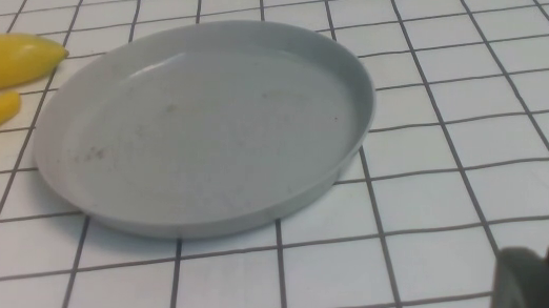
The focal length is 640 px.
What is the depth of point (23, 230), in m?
0.321
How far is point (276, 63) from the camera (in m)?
0.413
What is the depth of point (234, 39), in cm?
42.6
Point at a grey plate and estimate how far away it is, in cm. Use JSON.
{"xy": [204, 128], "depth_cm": 36.7}
